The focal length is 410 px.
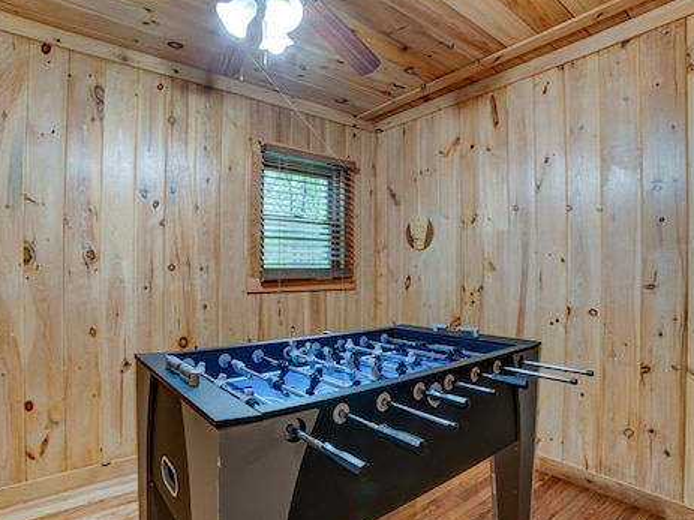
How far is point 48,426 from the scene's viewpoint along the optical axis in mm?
2035

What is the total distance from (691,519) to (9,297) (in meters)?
3.37

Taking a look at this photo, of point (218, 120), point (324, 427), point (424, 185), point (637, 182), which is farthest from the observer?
point (424, 185)

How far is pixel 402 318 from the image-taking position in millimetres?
3320

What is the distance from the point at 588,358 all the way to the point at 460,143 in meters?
1.58

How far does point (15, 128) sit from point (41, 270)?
72 cm

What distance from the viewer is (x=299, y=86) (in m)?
2.85

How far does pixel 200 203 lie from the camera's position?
2563 mm

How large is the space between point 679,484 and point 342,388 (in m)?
1.90

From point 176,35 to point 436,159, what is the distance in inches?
74.6

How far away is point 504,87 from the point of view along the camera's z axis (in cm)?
268

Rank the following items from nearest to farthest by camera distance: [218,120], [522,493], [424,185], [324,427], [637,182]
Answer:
[324,427] → [522,493] → [637,182] → [218,120] → [424,185]

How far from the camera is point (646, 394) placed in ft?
6.94

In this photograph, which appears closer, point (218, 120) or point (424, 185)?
point (218, 120)

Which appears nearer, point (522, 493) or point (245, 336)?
point (522, 493)

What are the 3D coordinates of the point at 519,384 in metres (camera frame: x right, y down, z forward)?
(0.57, 0.42, 1.41)

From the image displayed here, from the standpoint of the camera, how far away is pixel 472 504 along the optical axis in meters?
2.13

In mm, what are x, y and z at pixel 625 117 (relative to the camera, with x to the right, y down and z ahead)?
(1428, -734, 2196)

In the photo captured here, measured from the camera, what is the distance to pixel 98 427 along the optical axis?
7.16ft

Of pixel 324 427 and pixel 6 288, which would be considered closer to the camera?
pixel 324 427

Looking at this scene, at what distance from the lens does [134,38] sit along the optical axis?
7.17ft

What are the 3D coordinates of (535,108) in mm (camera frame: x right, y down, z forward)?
(1129, -913, 2539)

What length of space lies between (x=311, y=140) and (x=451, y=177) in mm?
1096
